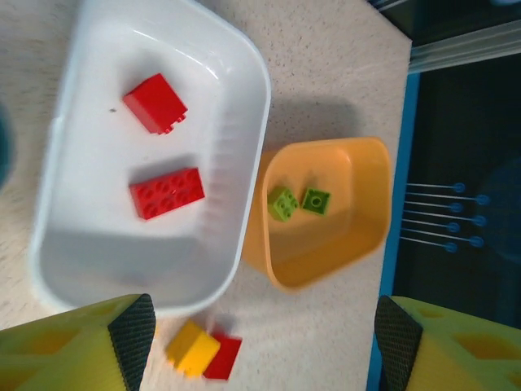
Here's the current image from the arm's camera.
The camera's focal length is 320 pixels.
<question>Suppose a straight sweep across the picture passes the green brick at pixel column 282, row 203 and then the small red studded plastic brick at pixel column 152, row 101. Does it end on the right or left side?</question>
<answer>left</answer>
<question>Is the small red studded plastic brick at pixel column 152, row 101 in the direction the gripper goes when it moves right in the camera image?</question>
<answer>no</answer>
<question>Working up from the photo's lower edge, would the small red studded plastic brick at pixel column 152, row 101 be met later than the green brick at pixel column 282, row 203?</question>
<answer>yes</answer>
